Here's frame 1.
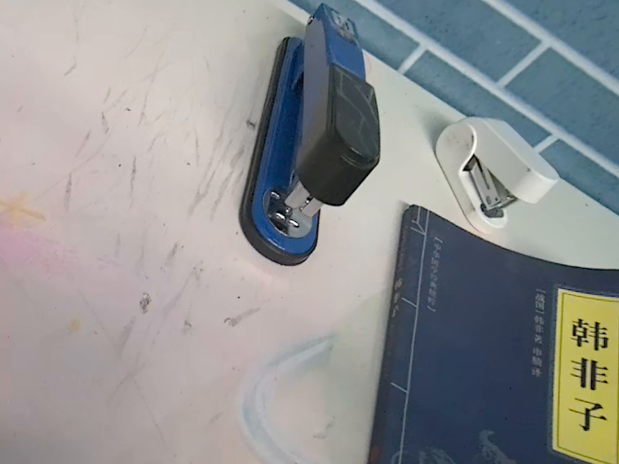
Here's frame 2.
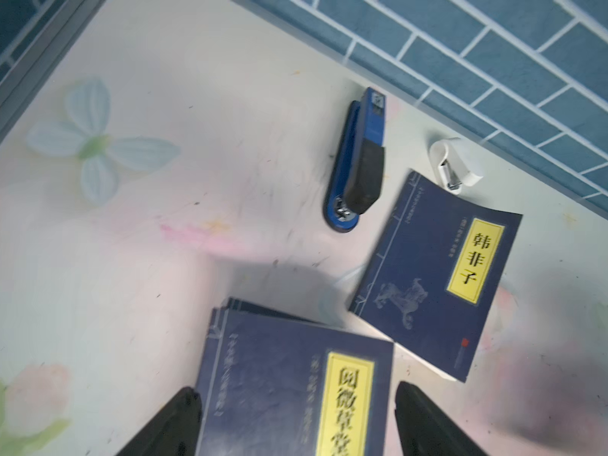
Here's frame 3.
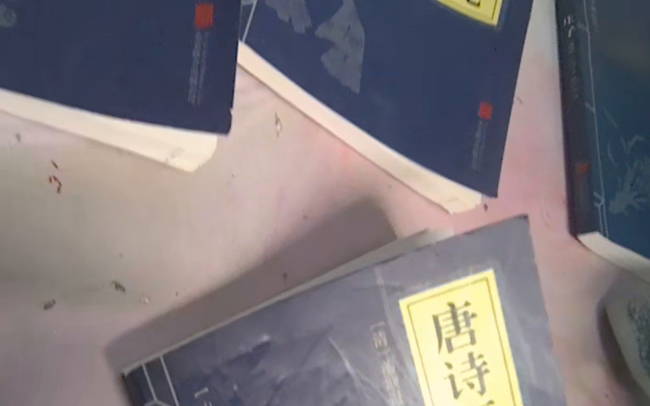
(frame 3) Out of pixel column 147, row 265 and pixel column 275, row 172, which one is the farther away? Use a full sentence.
Between pixel column 147, row 265 and pixel column 275, row 172, the object deeper in the scene is pixel column 275, row 172.
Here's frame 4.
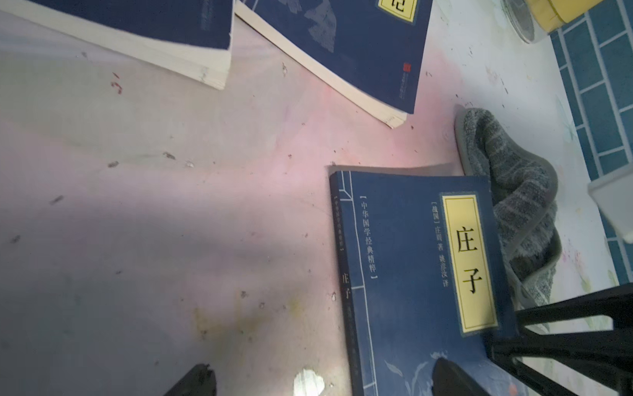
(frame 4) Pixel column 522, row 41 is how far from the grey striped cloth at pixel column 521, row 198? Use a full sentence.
The distance of the grey striped cloth at pixel column 521, row 198 from pixel column 522, row 41 is about 33.8 cm.
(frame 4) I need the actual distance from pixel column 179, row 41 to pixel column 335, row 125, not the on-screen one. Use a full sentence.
The direct distance between pixel column 179, row 41 and pixel column 335, row 125 works out to 9.5 cm.
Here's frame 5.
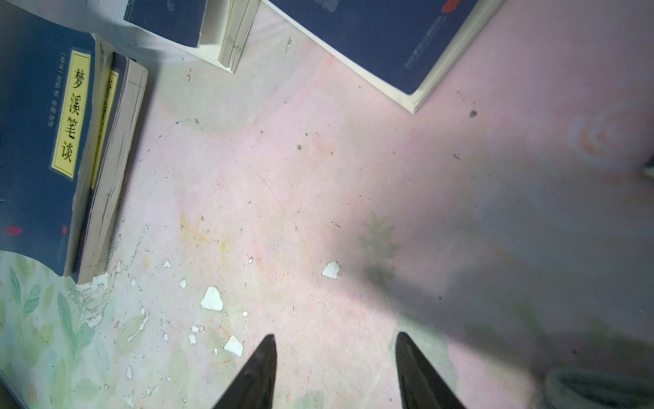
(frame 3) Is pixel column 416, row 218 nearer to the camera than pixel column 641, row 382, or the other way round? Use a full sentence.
Between pixel column 641, row 382 and pixel column 416, row 218, the one that comes first in depth is pixel column 416, row 218.
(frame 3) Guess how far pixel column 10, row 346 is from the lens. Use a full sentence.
By my estimate, pixel column 10, row 346 is 12.4 cm from the camera.
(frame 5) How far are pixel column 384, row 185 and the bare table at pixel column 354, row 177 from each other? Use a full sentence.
Between pixel column 384, row 185 and the bare table at pixel column 354, row 177, the distance is 1.8 cm.
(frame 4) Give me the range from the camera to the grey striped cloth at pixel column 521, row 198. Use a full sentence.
The distance from the camera to the grey striped cloth at pixel column 521, row 198 is 21.7 cm.
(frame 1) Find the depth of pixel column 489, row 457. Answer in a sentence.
The distance from the camera to pixel column 489, row 457 comes out to 27.6 cm.
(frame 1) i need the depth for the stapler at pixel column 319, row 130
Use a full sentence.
The camera is separated from the stapler at pixel column 319, row 130 by 25.8 cm.
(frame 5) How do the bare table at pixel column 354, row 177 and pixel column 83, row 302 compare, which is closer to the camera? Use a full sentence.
Comparing the bare table at pixel column 354, row 177 and pixel column 83, row 302, the smaller distance from the camera belongs to the bare table at pixel column 354, row 177.
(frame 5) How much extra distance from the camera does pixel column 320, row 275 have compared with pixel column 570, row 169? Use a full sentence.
Subtracting the depth of pixel column 570, row 169 from that of pixel column 320, row 275 gives 4.1 cm.
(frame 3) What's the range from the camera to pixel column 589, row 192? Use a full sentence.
In camera coordinates, pixel column 589, row 192 has a depth of 32.0 cm.
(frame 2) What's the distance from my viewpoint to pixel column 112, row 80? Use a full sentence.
The distance between the lens and pixel column 112, row 80 is 25.0 cm.
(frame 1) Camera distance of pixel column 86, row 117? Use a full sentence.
The distance between the lens and pixel column 86, row 117 is 25.5 cm.
